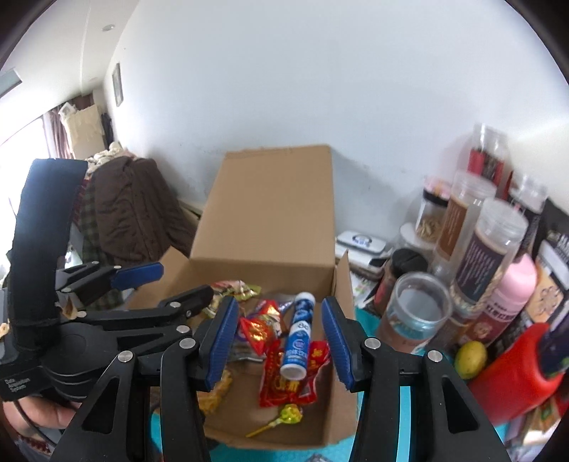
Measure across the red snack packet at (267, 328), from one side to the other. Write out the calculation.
Real size ~ 4.3 cm
Edge pixels: (254, 313), (276, 339)
Size in pixels = sqrt((276 - 254)**2 + (339 - 313)**2) = 34 px
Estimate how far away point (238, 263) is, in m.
0.327
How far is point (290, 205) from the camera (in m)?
0.352
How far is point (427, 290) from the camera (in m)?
0.235
